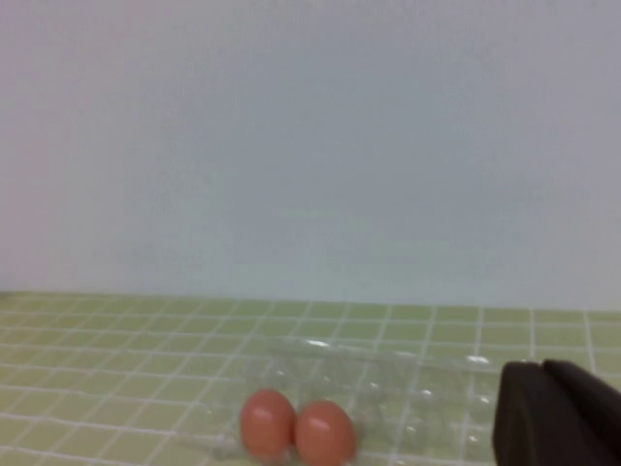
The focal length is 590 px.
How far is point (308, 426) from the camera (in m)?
0.411
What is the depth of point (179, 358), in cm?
58.5
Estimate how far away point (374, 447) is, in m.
0.442
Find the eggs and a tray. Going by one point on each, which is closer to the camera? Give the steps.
Eggs: at (268, 424), depth ≈ 42.2 cm
Tray: at (428, 383), depth ≈ 50.5 cm
Depths: 42.2 < 50.5
Answer: eggs
